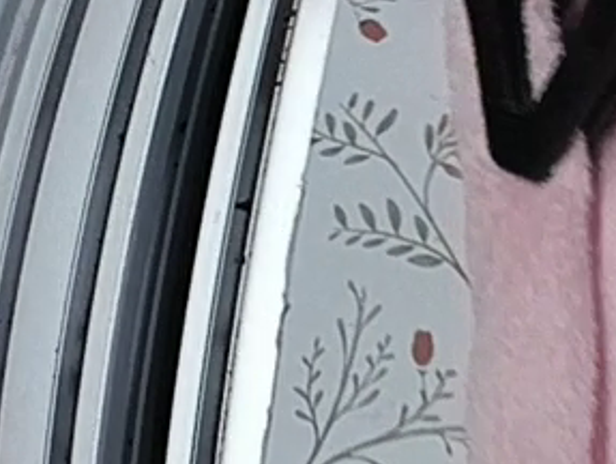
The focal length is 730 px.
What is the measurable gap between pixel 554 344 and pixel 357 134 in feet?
0.253

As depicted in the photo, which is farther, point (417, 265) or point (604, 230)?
point (417, 265)

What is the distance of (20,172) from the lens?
8.77 inches

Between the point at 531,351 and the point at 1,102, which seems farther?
the point at 1,102

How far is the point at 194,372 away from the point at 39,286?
0.054 m

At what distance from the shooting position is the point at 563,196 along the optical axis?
155mm

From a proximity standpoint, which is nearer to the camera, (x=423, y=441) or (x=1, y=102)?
(x=423, y=441)

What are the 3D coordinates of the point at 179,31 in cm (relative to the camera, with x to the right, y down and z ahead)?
(-4.1, -6.1, 21.8)

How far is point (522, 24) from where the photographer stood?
15.2 cm

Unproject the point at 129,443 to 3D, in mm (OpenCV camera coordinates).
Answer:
(-53, 60, 202)

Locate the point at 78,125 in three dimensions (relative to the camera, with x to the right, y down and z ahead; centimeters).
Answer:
(-7.2, -3.3, 22.1)

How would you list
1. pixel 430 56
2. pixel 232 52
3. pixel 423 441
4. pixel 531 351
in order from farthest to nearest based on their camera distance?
1. pixel 232 52
2. pixel 430 56
3. pixel 423 441
4. pixel 531 351

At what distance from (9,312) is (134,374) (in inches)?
1.82

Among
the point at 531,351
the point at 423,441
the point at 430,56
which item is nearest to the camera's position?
the point at 531,351

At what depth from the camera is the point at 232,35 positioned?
0.219m

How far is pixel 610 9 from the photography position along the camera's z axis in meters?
0.125

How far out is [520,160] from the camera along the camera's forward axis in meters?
0.154

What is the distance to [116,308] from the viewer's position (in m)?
0.203

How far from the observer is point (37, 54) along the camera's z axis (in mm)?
232

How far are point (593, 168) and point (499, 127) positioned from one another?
0.085 ft

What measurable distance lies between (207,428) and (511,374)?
9.4 centimetres

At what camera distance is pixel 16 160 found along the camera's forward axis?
224 millimetres
